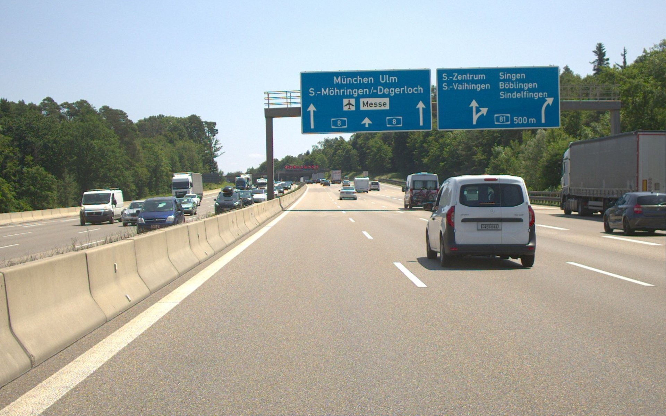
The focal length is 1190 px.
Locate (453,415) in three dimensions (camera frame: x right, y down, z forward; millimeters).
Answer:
(819, 1399, 7897)

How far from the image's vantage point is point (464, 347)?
11450mm

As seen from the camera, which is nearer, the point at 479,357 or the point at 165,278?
the point at 479,357

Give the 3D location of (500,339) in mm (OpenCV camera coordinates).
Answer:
(1716, 1365, 12039)

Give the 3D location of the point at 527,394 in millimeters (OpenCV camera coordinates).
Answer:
(1456, 1405, 8823)

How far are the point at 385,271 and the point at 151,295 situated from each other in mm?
6301

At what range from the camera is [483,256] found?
70.1 feet

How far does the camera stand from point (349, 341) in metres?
11.9

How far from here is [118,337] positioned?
12.0 meters

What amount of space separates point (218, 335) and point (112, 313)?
5.85 feet

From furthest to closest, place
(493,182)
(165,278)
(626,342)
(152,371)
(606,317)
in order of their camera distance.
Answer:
(493,182)
(165,278)
(606,317)
(626,342)
(152,371)

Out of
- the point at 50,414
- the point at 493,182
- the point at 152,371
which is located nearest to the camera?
the point at 50,414

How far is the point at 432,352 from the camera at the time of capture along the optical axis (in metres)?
11.0

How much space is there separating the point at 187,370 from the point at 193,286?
26.7ft

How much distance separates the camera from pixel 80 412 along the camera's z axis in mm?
8058

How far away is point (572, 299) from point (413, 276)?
4.33 meters

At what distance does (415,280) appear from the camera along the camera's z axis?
1929cm

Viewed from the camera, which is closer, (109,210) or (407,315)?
(407,315)

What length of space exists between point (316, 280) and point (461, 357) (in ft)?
28.8

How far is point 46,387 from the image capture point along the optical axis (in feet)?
29.7

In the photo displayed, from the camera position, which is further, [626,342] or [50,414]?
[626,342]

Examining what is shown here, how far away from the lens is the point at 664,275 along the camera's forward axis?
67.4ft

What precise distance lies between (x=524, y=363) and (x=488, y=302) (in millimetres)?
5476
